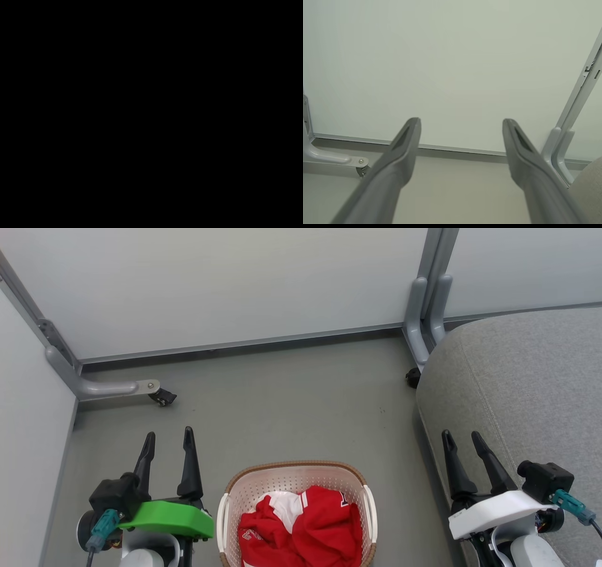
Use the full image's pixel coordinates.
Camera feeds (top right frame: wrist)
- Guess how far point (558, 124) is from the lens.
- 32.9 inches.
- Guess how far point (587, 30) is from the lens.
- 26.2 inches.
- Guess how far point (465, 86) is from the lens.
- 28.4 inches.
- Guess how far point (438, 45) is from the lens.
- 25.5 inches.
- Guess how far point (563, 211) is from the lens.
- 2.4 inches.
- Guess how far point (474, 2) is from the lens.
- 23.6 inches.
